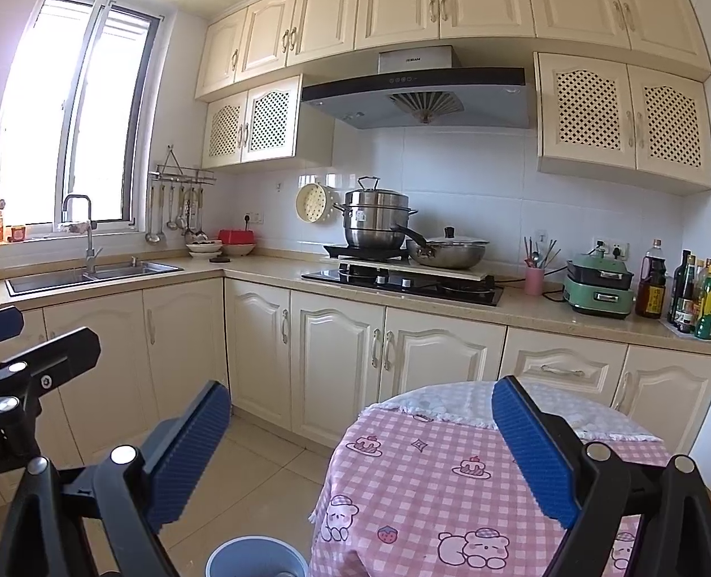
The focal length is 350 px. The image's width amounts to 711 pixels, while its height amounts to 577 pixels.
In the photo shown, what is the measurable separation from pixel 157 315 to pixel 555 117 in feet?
5.60

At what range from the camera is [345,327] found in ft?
4.13

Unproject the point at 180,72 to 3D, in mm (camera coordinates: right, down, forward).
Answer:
(-1068, -1304, 1619)

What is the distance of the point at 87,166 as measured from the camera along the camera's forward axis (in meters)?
1.36

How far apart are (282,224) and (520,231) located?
1350mm

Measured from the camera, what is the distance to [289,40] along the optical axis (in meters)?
1.38

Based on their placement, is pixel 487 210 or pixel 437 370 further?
pixel 487 210

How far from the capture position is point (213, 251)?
1859mm

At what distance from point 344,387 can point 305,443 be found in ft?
1.37

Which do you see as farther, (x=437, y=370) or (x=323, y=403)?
(x=323, y=403)

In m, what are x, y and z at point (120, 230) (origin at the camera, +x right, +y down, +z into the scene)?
(-1.285, -0.313, 1.576)

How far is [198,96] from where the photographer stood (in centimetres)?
174.1

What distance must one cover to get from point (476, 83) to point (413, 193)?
718 millimetres

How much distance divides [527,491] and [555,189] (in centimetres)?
135.6

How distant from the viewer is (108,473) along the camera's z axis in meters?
0.06

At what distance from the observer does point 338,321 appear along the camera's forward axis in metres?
1.27

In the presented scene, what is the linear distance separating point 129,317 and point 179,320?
0.25 meters

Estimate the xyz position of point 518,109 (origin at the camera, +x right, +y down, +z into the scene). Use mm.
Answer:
(630, -695, 1121)

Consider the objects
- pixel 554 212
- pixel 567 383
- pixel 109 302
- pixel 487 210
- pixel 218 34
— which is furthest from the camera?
pixel 218 34

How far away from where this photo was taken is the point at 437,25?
1.04 metres

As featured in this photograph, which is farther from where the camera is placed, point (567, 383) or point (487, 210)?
point (487, 210)

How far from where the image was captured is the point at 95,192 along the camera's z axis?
1.44m

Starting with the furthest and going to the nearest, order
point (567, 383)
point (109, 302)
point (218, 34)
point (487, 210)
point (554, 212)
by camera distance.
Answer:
point (218, 34)
point (487, 210)
point (554, 212)
point (109, 302)
point (567, 383)
